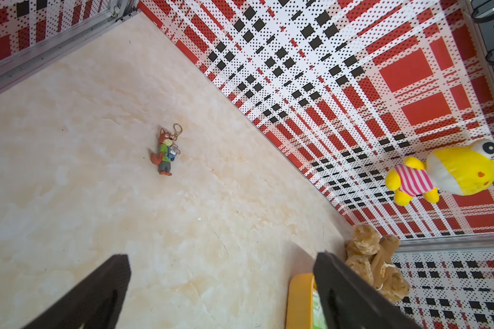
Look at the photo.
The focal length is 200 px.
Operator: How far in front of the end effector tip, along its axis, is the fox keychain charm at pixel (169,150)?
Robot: 258 millimeters
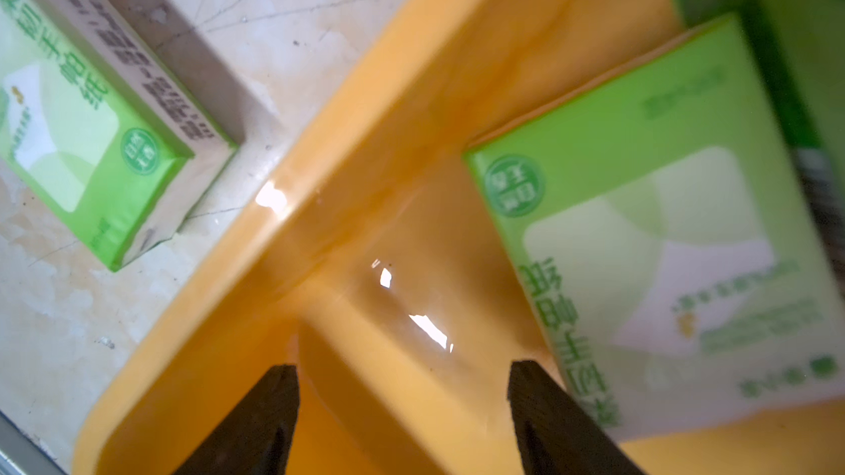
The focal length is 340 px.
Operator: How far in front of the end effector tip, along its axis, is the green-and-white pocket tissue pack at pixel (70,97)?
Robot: 36 millimeters
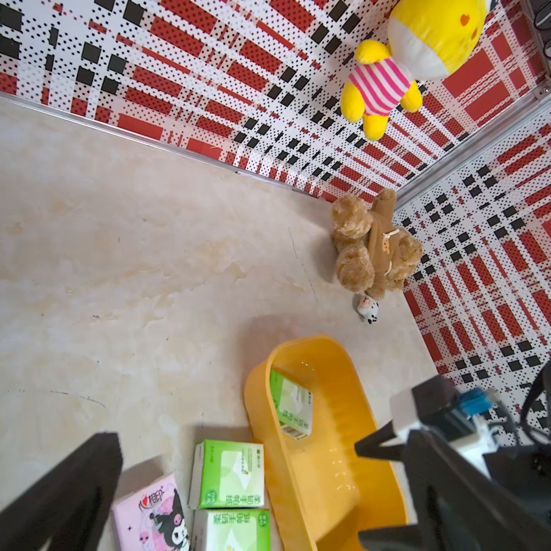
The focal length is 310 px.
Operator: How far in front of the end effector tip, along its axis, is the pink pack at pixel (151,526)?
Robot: 76 millimeters
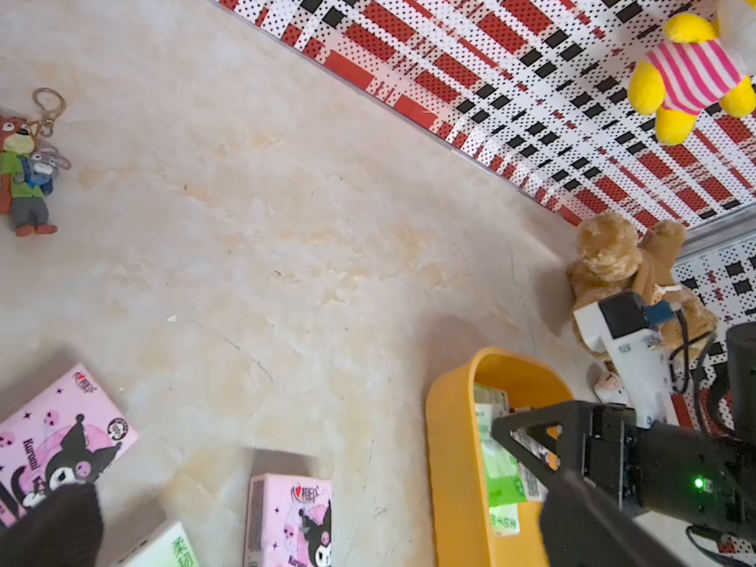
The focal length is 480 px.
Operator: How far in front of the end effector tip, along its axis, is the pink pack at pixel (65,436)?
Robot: 117 millimeters
